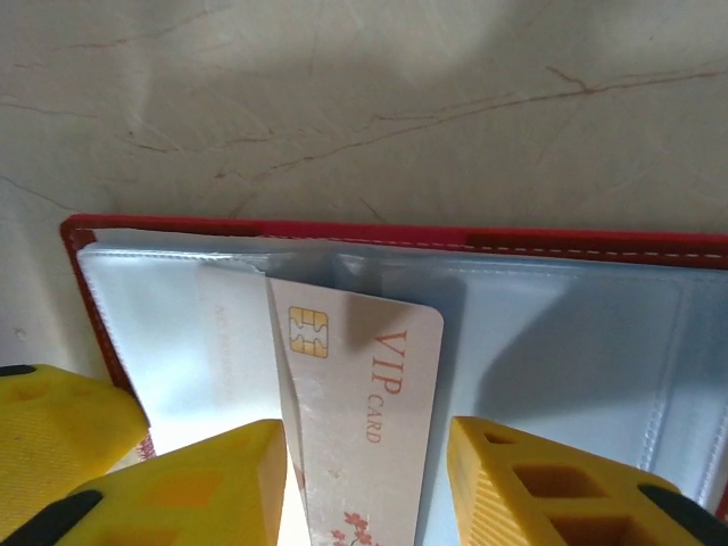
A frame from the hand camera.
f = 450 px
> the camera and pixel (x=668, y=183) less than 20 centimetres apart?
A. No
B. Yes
B
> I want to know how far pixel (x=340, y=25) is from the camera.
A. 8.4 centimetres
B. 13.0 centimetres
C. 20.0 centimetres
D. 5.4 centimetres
A
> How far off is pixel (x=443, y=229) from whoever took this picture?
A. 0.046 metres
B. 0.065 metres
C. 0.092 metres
C
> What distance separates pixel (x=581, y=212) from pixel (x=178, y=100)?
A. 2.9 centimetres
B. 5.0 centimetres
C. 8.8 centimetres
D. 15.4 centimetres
C
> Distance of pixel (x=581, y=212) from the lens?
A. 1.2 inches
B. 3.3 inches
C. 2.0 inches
B
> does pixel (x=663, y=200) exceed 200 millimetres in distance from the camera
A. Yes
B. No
B
